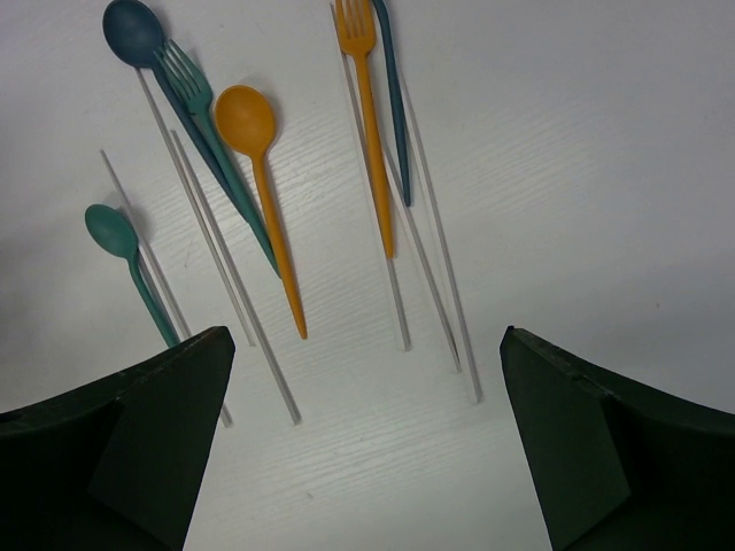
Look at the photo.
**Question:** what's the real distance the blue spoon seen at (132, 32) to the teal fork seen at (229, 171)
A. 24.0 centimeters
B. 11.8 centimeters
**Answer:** B

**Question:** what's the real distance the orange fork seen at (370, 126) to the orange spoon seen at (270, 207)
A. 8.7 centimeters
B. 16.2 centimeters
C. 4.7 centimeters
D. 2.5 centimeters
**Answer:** A

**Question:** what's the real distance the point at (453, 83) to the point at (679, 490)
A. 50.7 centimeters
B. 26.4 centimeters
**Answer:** B

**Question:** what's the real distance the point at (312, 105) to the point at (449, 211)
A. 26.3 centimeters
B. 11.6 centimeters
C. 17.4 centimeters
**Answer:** B

